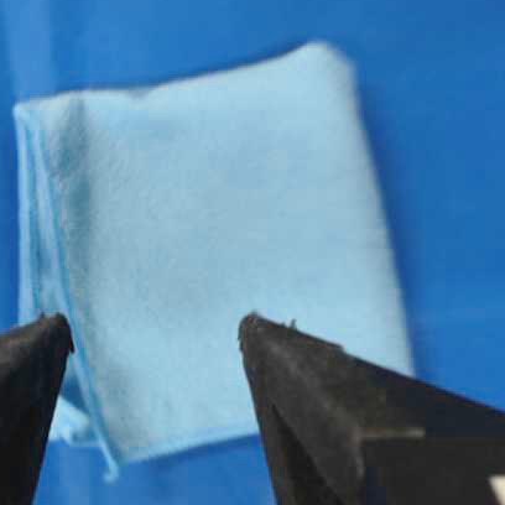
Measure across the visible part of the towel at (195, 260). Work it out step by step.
Real size ≈ 15.2 cm
Edge pixels: (19, 297), (384, 221)
Apparent size = √((384 − 19)² + (297 − 221)²) = 373 px
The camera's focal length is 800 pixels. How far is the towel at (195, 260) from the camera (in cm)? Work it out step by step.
Depth = focal length × real size ÷ apparent size = 800 × 15.2 ÷ 373 = 32.6 cm
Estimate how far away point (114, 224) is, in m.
0.328
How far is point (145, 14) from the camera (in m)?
0.362
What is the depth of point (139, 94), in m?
0.345
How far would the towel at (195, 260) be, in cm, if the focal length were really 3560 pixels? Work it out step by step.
Depth = focal length × real size ÷ apparent size = 3560 × 15.2 ÷ 373 = 145.1 cm
